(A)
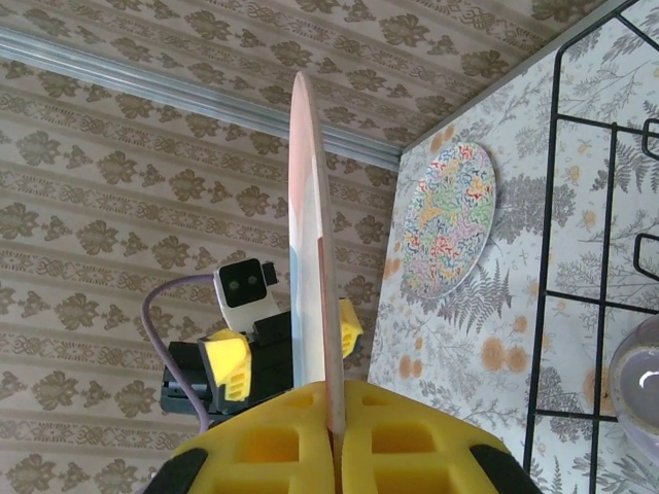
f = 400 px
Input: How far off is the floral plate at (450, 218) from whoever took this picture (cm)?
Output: 63.3
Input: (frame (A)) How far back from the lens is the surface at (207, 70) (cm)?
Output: 75.4
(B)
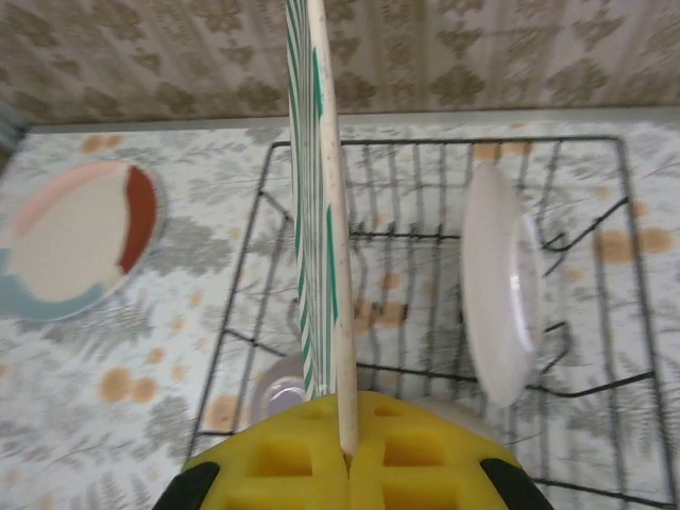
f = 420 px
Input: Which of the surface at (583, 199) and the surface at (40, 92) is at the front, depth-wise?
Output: surface at (583, 199)
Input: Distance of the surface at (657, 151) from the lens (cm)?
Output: 46.9
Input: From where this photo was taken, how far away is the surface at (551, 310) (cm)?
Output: 41.8
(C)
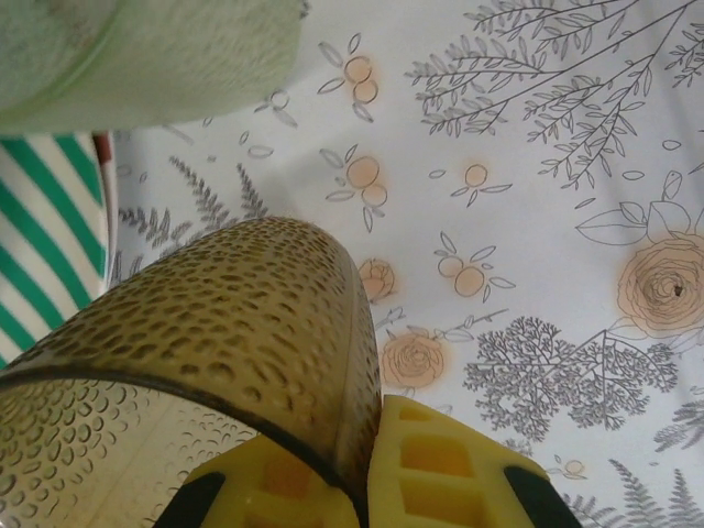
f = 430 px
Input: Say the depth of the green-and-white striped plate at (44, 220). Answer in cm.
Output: 16.5
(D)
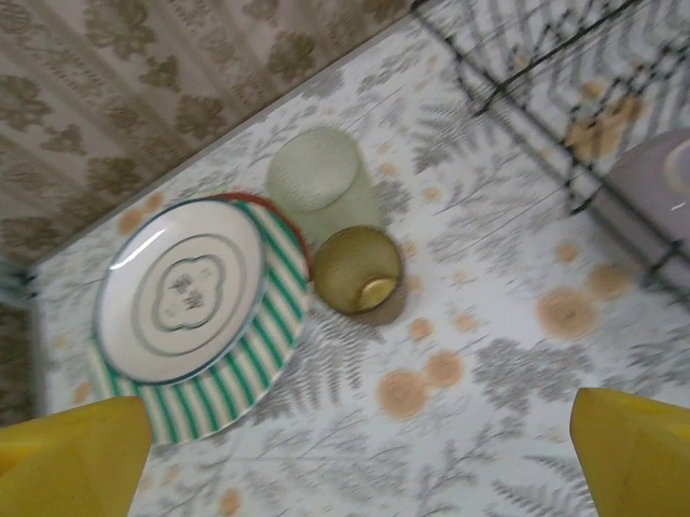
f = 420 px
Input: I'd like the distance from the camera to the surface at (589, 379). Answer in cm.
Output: 31.1
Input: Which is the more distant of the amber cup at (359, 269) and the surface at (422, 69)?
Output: surface at (422, 69)
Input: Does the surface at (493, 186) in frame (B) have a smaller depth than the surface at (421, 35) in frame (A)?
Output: yep
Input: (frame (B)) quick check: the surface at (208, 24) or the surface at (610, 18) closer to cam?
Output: surface at (610, 18)
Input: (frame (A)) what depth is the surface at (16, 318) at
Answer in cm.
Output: 70.8
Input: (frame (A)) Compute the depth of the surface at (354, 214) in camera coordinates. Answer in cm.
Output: 92.4
